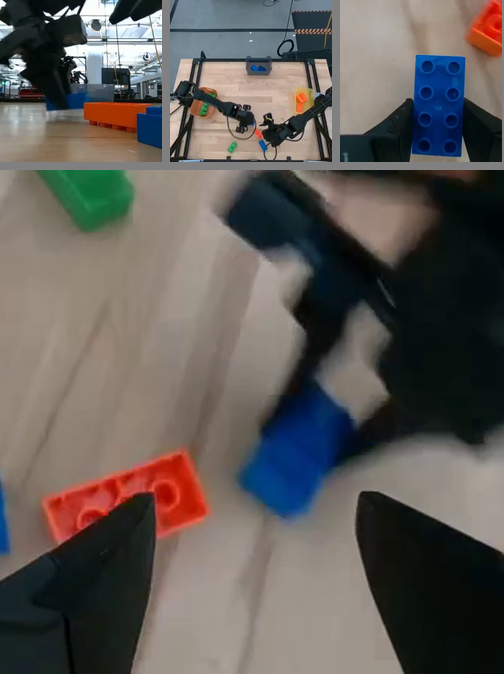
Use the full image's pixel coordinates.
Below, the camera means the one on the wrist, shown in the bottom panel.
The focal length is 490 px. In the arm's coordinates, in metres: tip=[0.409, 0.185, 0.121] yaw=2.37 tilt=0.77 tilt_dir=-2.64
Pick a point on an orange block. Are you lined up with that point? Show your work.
Orange block: pixel (183, 499)
Where the gripper would land if it went straight down: (158, 564)
Offset right in the image: about 0.007 m
Offset up in the image: about 0.026 m
Image right, in the arm's axes = (cos(yaw), sin(yaw)) = (cos(2.37), sin(2.37)) = (-0.717, 0.697)
Image up, in the arm's axes = (-sin(yaw), cos(yaw)) = (-0.697, -0.717)
Move = offset right * image right + offset up * image up = 0.007 * (-0.717, 0.697) + 0.026 * (-0.697, -0.717) = (-0.023, -0.014) m
Target = tip + move = (0.409, 0.185) + (-0.023, -0.014) = (0.386, 0.171) m
Distance to move = sqrt((-0.023)^2 + (-0.014)^2) = 0.027 m
Lined up (within 0.02 m)? 0.027 >= 0.02, so no
